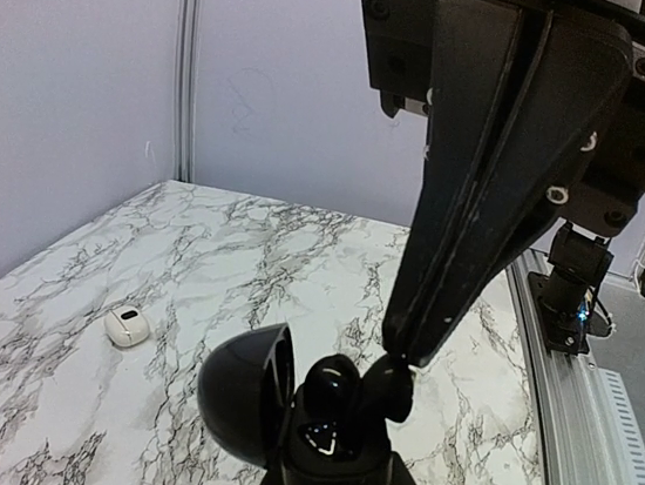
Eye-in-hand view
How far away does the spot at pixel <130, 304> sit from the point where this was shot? 17.3 inches
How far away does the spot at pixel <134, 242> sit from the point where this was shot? 22.5 inches
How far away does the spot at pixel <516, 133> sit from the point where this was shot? 2.6 inches
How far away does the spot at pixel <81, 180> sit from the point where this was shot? 23.1 inches
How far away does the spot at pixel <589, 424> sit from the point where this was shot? 13.1 inches
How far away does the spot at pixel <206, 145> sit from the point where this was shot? 32.9 inches
